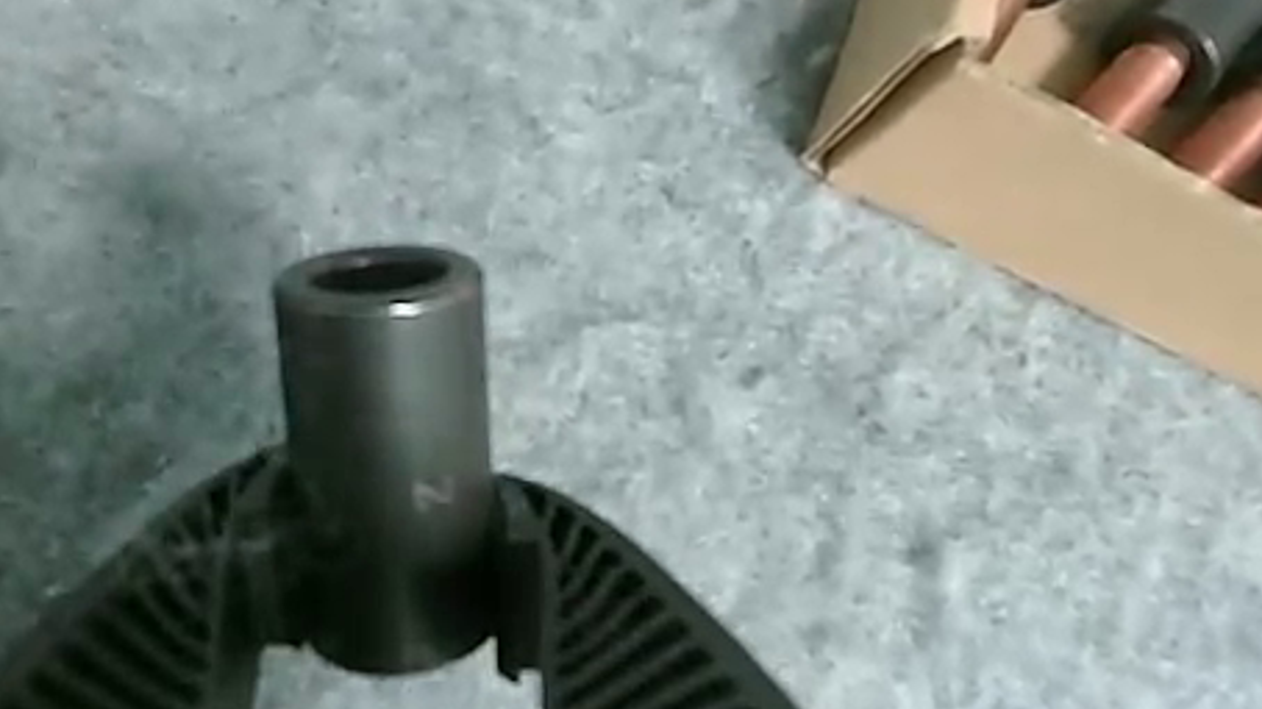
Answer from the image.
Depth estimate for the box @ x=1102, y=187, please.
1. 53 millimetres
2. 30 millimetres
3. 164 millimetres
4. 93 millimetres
3.

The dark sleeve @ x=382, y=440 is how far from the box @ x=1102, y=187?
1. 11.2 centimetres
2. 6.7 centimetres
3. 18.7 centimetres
1.

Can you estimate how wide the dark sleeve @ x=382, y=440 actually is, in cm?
1.7 centimetres.

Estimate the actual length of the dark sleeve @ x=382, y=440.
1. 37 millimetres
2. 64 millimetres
1.

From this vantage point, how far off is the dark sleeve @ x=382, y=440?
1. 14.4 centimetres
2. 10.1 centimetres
2.

